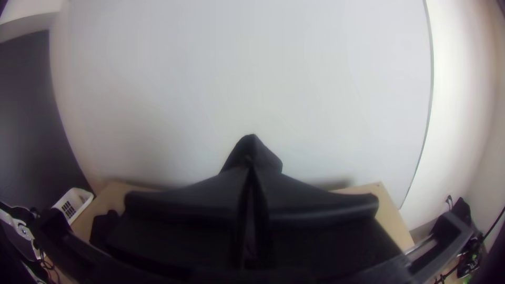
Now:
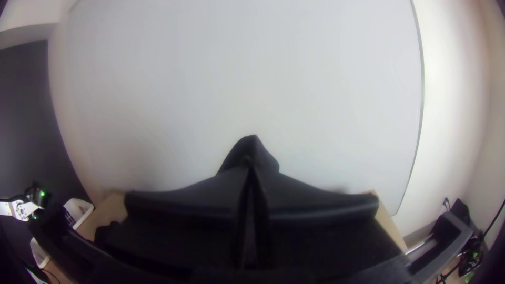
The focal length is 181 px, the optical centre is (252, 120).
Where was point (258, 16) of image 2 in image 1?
[264, 2]
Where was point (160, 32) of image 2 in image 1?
[162, 20]
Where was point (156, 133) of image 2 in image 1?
[158, 124]
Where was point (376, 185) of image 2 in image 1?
[382, 178]
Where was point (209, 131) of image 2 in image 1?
[213, 121]
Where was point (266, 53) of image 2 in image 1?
[273, 41]
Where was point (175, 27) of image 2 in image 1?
[178, 14]
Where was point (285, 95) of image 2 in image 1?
[293, 84]
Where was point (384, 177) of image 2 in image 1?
[390, 171]
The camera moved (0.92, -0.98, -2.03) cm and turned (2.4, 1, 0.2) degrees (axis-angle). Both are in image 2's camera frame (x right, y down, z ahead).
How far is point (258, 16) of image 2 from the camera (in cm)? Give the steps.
Same point in image 1: (264, 2)
Lens distortion: too large to triangulate
Depth by eye ~ 49.5 cm
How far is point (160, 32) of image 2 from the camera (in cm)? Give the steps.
Same point in image 1: (162, 20)
Lens distortion: too large to triangulate
Depth by eye ~ 54.3 cm
